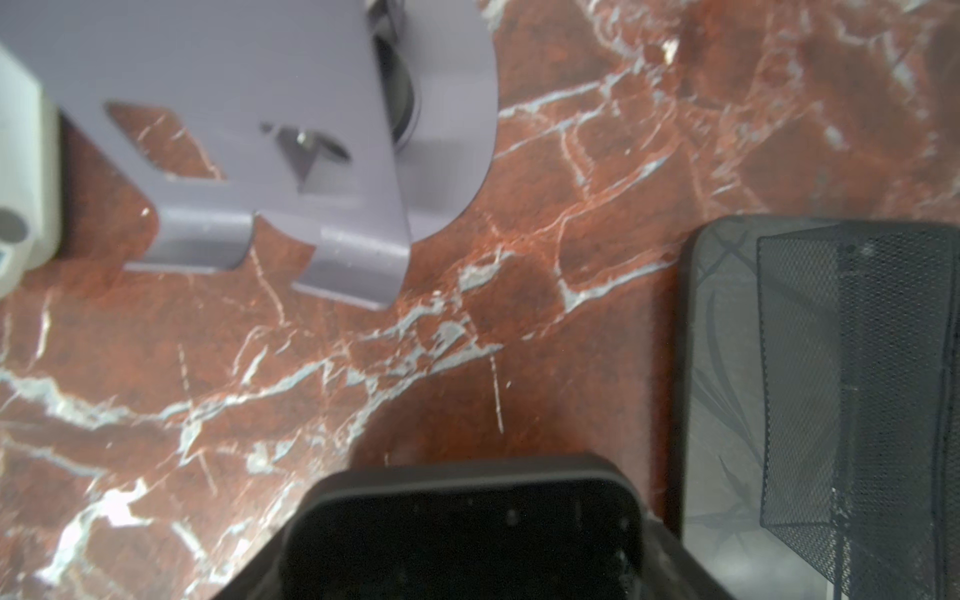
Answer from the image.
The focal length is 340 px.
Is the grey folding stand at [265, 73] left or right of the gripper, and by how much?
Left by 0.027 m.
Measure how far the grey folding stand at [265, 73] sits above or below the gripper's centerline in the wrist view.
Up by 0.093 m.
